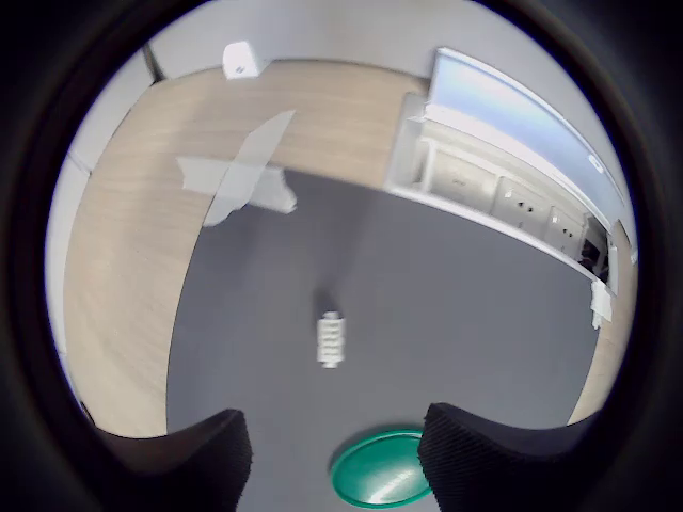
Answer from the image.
Say the depth of the lid at (383, 469).
A) 15.1 cm
B) 30.8 cm
C) 21.5 cm
D) 44.0 cm
-> A
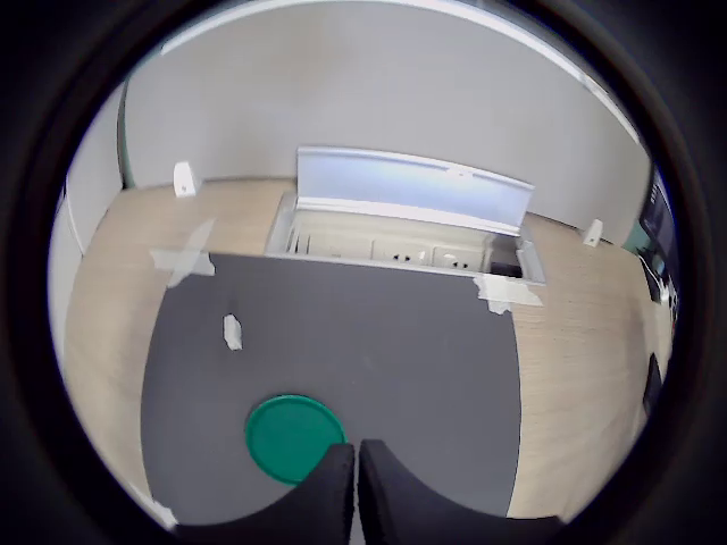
Say the depth of the green lid at (294, 438).
A) 22.8 cm
B) 44.6 cm
-> A
